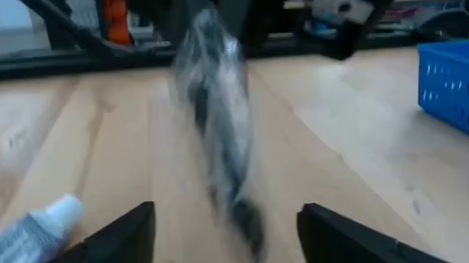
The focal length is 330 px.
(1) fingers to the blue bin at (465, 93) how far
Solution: 25.7 cm.
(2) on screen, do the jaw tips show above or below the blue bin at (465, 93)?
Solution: Below.
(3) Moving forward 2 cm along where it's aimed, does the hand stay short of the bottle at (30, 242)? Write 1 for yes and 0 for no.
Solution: 1
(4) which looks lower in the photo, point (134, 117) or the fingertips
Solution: The fingertips.
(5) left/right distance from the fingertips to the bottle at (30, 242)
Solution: 9.1 cm to the left.
